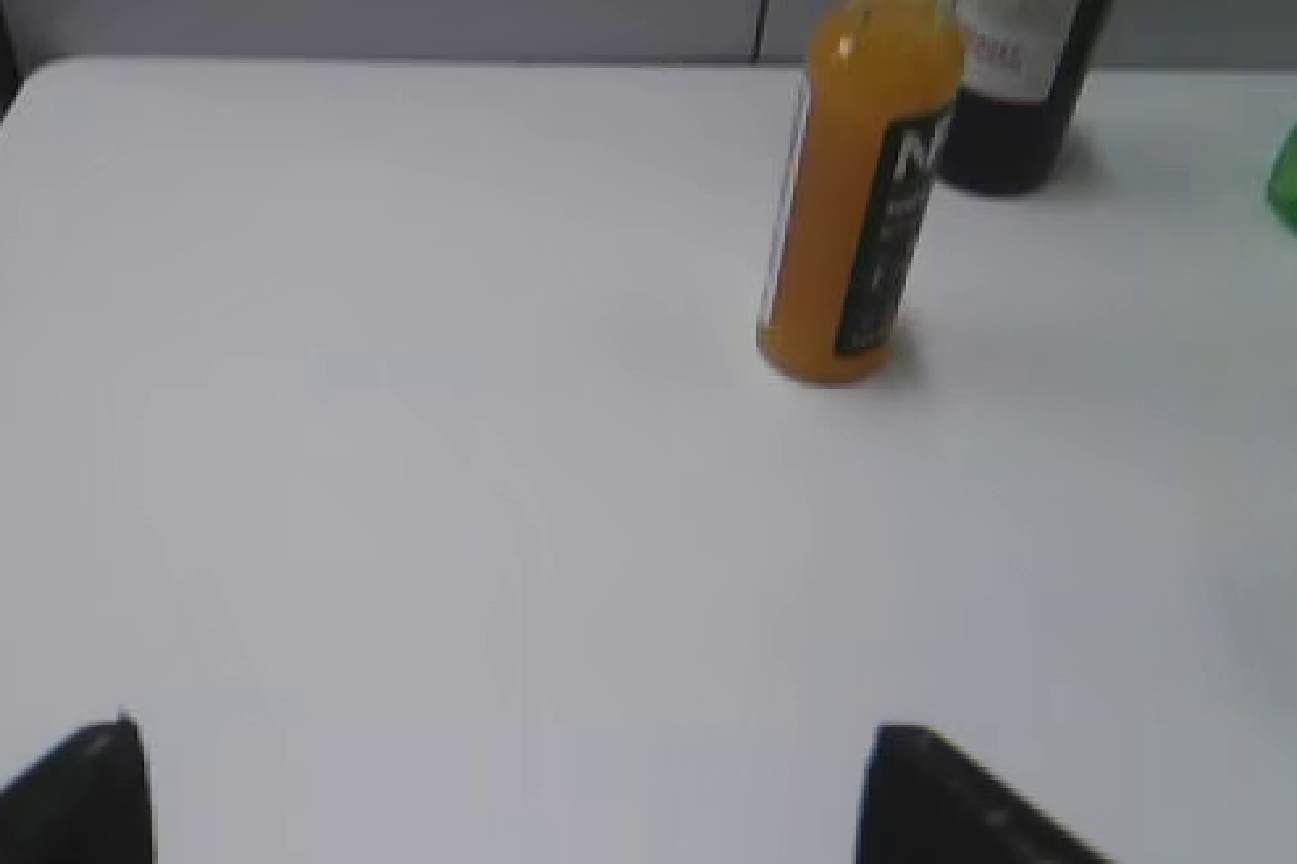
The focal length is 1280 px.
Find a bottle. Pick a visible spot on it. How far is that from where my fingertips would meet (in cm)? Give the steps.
Where the fingertips would meet: at (503, 826), depth ~ 12.0 cm
Bottle: at (883, 61), depth ~ 39.2 cm
Forward = object depth - fingertip depth = 39.2 - 12.0 = 27.2 cm
Right of the fingertips ~ 12.0 cm
Down from the fingertips ~ -15.8 cm
Distance = sqrt(forward**2 + right**2 + down**2) = sqrt(27.2**2 + 12.0**2 + (-15.8)**2) = 33.7 cm
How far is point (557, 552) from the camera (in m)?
0.426
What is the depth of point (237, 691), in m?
0.395
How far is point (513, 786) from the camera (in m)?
0.368
